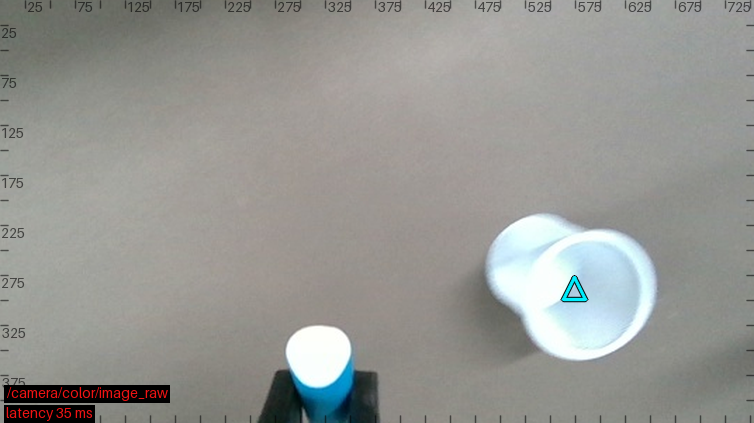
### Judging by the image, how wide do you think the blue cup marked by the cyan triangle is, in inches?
3.6 in.

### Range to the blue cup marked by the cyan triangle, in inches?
18.0 in.

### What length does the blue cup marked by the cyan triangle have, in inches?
5.1 in.

